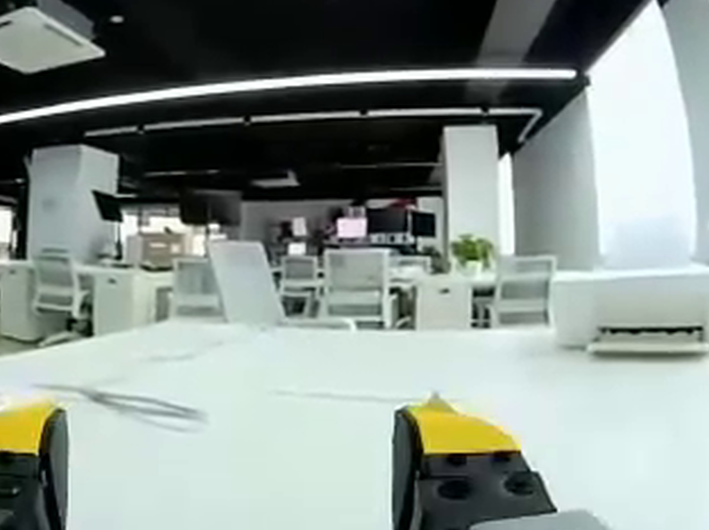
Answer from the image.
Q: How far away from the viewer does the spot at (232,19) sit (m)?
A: 3.407
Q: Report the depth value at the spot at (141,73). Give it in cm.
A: 419.6
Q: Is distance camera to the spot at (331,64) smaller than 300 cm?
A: No
